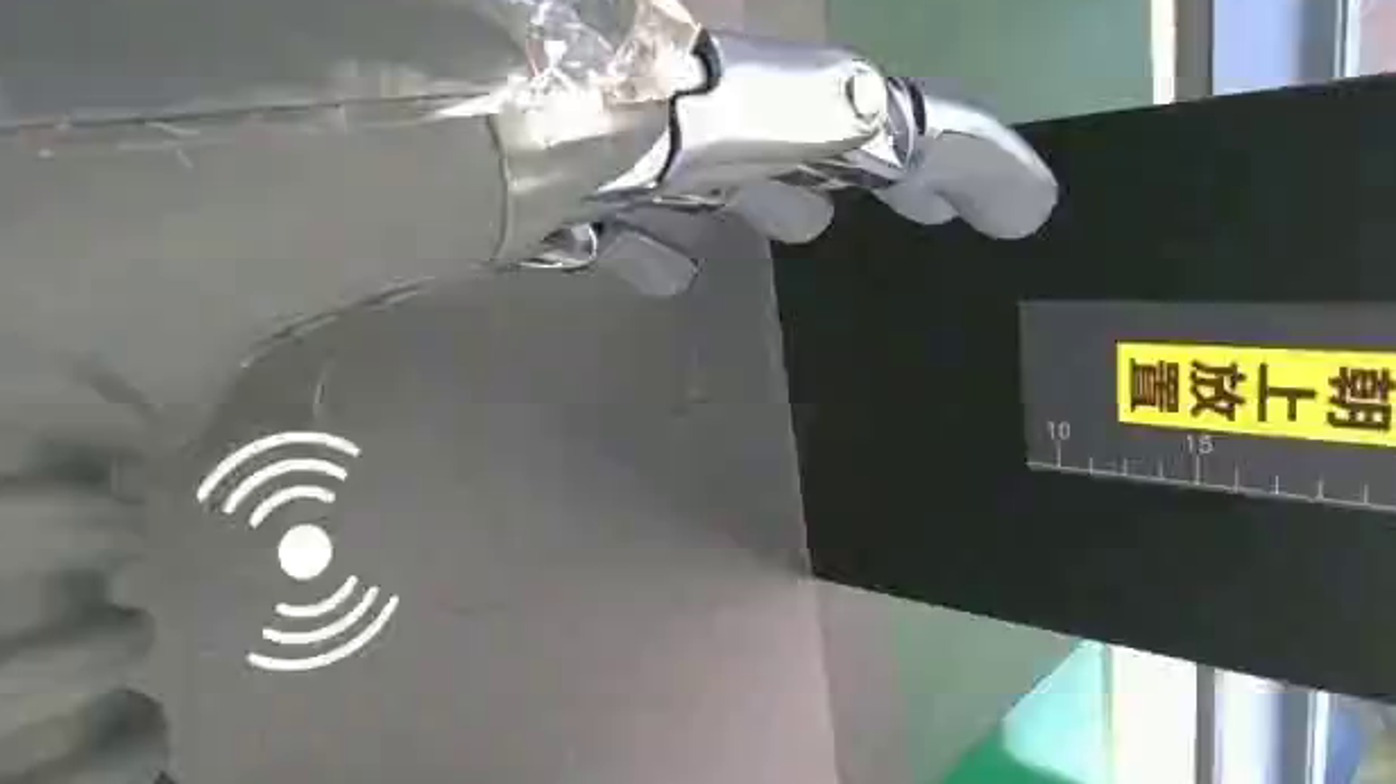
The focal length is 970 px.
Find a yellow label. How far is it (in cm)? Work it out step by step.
Location: (1360, 397)
Edge pixels: (1329, 441), (1335, 353)
Apparent size = sqrt((1335 - 1329)^2 + (441 - 353)^2) = 88 px
Physical size ≈ 1.9 cm
Depth = focal length * physical size / apparent size = 970 * 1.9 / 88 = 20.9 cm
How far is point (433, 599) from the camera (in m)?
0.226
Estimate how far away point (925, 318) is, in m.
0.269
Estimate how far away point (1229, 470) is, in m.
0.225
